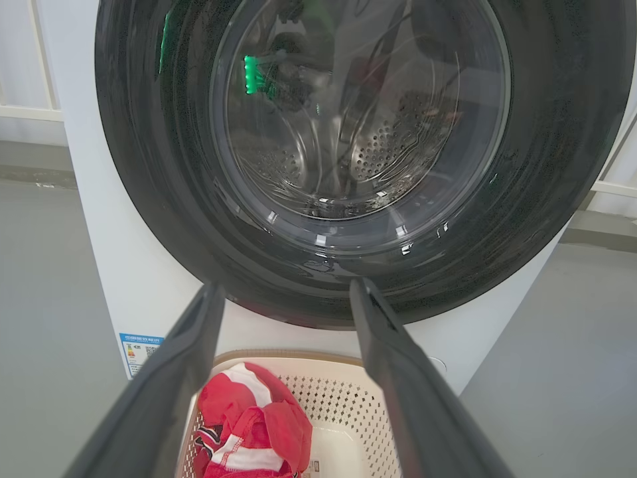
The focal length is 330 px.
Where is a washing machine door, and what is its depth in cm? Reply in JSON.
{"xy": [550, 133], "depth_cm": 28.5}
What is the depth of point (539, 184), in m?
0.308
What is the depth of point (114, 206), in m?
0.363
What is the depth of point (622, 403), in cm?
59.9
